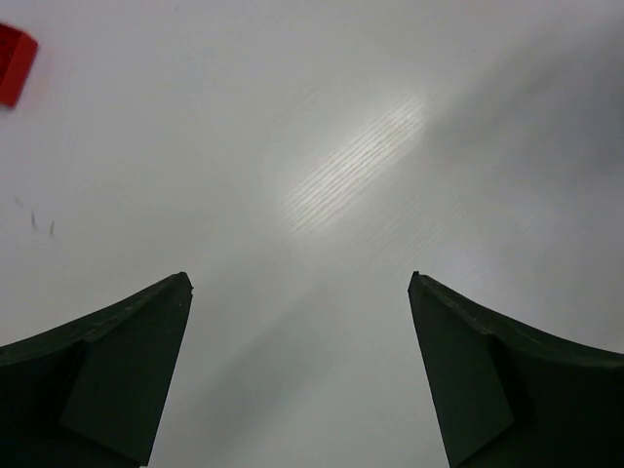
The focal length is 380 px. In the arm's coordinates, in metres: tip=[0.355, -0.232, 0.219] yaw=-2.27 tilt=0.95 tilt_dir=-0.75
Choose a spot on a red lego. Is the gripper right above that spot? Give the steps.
Red lego: pixel (18, 48)
Where the gripper would land: (291, 271)
Error right in the image ≈ -0.237 m
Error up in the image ≈ 0.193 m
Image right, in the arm's axes = (cos(yaw), sin(yaw)) = (cos(-2.27), sin(-2.27)) = (-0.644, -0.765)
Image up, in the arm's axes = (-sin(yaw), cos(yaw)) = (0.765, -0.644)
Move = error right × image right + error up × image up = -0.237 × (-0.644, -0.765) + 0.193 × (0.765, -0.644) = (0.300, 0.057) m
New position = tip + move = (0.355, -0.232) + (0.300, 0.057) = (0.655, -0.175) m
Distance to move = √(0.300² + 0.057²) = 0.305 m
Lined up (within 0.02 m)? 0.305 ≥ 0.02, so no
